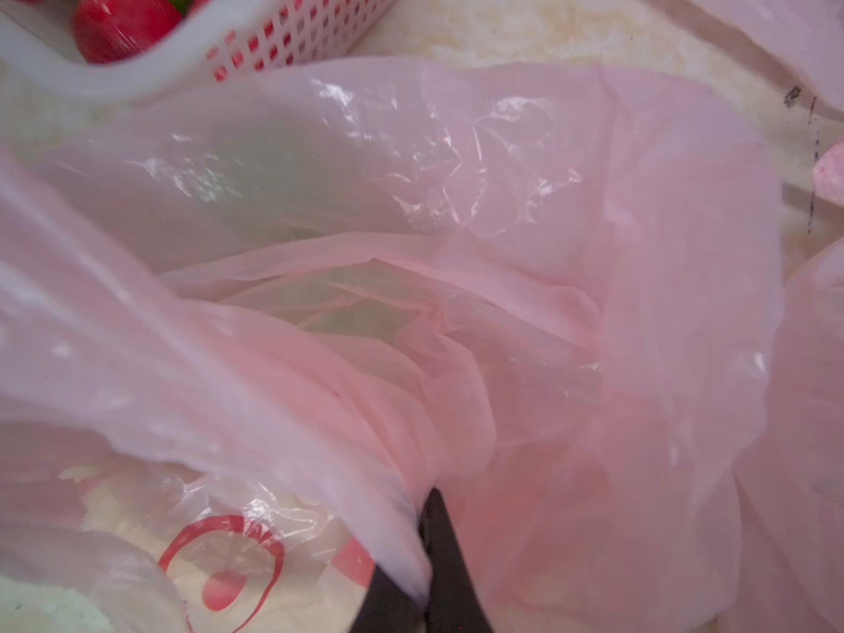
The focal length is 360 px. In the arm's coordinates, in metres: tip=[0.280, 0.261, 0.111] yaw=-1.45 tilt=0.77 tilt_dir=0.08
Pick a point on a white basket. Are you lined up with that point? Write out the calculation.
White basket: pixel (239, 36)
Going straight down, the gripper lands at: (395, 474)
Offset right in the picture ≈ -0.066 m
Offset up in the picture ≈ 0.161 m
Picture right, in the arm's axes = (cos(yaw), sin(yaw)) = (cos(-1.45), sin(-1.45)) = (0.121, -0.993)
Picture up, in the arm's axes = (-sin(yaw), cos(yaw)) = (0.993, 0.121)
Move = offset right * picture right + offset up * picture up = -0.066 * (0.121, -0.993) + 0.161 * (0.993, 0.121) = (0.152, 0.085) m
Goal = tip + move = (0.280, 0.261) + (0.152, 0.085) = (0.432, 0.346) m
Length of the move = sqrt(0.152^2 + 0.085^2) = 0.174 m
Lined up (within 0.02 m)? 0.174 >= 0.02, so no
